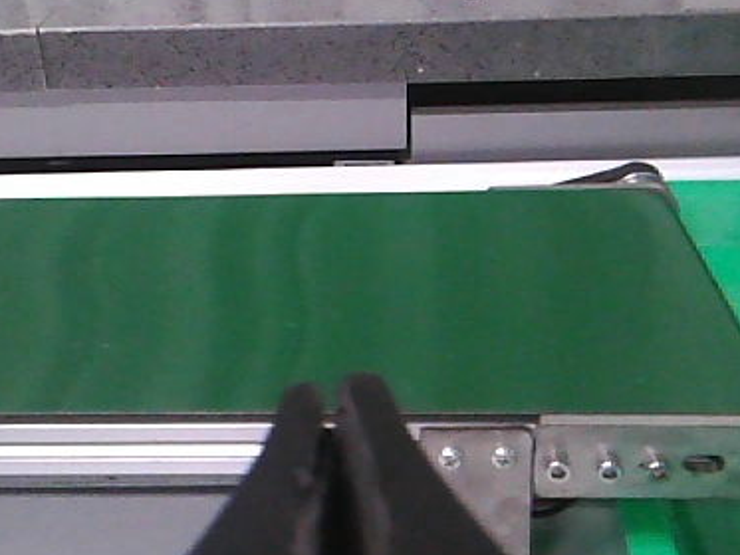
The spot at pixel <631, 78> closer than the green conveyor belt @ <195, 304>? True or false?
False.
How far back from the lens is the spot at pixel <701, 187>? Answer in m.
Maybe 0.484 metres.
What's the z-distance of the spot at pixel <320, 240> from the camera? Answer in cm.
Depth: 38.8 centimetres.
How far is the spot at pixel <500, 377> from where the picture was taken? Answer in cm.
It's about 31.0 centimetres away.
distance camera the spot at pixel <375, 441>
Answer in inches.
Close to 3.9 inches.
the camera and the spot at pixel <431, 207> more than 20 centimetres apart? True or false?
True.
